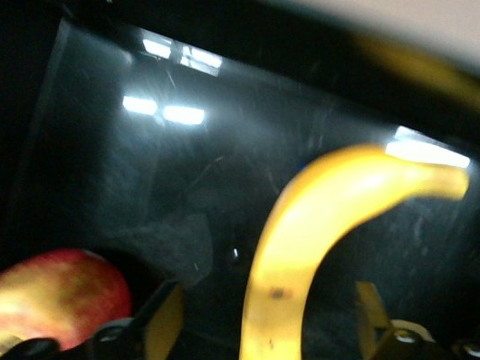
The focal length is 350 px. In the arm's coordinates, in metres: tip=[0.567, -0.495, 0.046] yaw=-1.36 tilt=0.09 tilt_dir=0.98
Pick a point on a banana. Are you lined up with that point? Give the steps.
Banana: pixel (354, 183)
Where the gripper would land: (267, 307)
Offset right in the picture ≈ 0.041 m
Offset up in the picture ≈ 0.057 m
Picture right, in the arm's axes = (cos(yaw), sin(yaw)) = (cos(-1.36), sin(-1.36)) = (0.209, -0.978)
Picture up, in the arm's axes = (-sin(yaw), cos(yaw)) = (0.978, 0.209)
Move = offset right × picture right + offset up × picture up = 0.041 × (0.209, -0.978) + 0.057 × (0.978, 0.209) = (0.064, -0.028) m
Target = tip + move = (0.567, -0.495) + (0.064, -0.028) = (0.631, -0.523) m
Distance to move = √(0.064² + (-0.028)²) = 0.070 m
Lined up (within 0.02 m)? 0.070 ≥ 0.02, so no
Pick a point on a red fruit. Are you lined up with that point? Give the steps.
Red fruit: pixel (61, 293)
Where the gripper would land: (267, 307)
Offset right in the picture ≈ -0.097 m
Offset up in the picture ≈ 0.007 m
Picture right, in the arm's axes = (cos(yaw), sin(yaw)) = (cos(-1.36), sin(-1.36)) = (0.209, -0.978)
Picture up, in the arm's axes = (-sin(yaw), cos(yaw)) = (0.978, 0.209)
Move = offset right × picture right + offset up × picture up = -0.097 × (0.209, -0.978) + 0.007 × (0.978, 0.209) = (-0.013, 0.096) m
Target = tip + move = (0.567, -0.495) + (-0.013, 0.096) = (0.554, -0.399) m
Distance to move = √((-0.013)² + 0.096²) = 0.097 m
Lined up (within 0.02 m)? 0.097 ≥ 0.02, so no
